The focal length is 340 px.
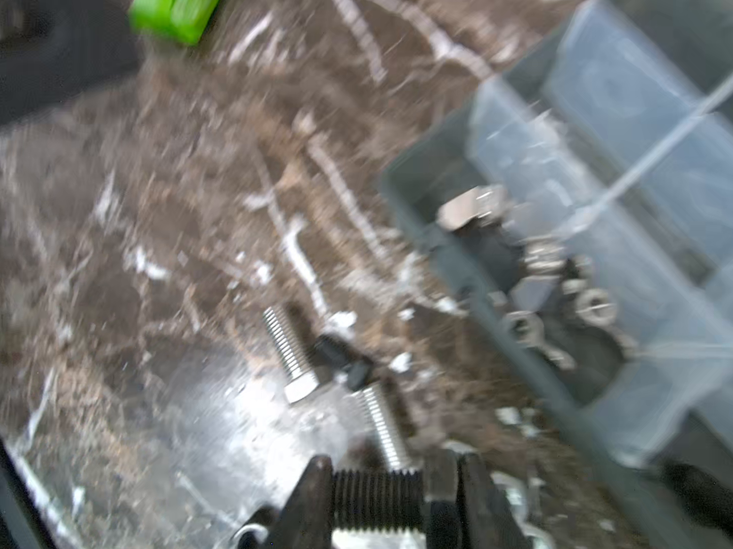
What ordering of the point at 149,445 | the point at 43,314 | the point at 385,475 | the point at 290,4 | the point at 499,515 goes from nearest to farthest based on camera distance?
the point at 499,515
the point at 385,475
the point at 149,445
the point at 43,314
the point at 290,4

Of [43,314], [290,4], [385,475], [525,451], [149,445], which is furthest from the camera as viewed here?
[290,4]

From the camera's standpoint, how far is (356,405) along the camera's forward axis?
0.610 feet

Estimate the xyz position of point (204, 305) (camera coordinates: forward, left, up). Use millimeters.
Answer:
(206, 91, -17)

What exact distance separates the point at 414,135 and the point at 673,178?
5.64 inches

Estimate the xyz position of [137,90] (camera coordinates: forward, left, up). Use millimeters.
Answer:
(240, 148, 113)

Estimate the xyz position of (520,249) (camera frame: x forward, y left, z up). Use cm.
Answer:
(18.5, -8.7, 1.3)

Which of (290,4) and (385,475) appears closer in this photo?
(385,475)

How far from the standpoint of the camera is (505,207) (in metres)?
0.182

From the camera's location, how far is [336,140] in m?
0.219

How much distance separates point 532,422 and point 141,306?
0.227 m

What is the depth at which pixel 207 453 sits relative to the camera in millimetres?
190

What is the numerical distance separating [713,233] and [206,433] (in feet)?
0.943

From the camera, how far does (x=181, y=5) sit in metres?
0.227

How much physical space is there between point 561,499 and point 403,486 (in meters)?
0.132

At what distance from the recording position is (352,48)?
0.759 feet

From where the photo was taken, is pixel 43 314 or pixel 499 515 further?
pixel 43 314

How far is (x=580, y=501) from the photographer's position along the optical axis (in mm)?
165

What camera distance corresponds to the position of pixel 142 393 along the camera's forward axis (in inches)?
7.88

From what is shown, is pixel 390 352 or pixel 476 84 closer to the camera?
pixel 390 352

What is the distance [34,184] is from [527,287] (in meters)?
0.302

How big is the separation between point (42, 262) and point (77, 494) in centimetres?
12.5

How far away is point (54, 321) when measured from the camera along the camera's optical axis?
0.701 ft
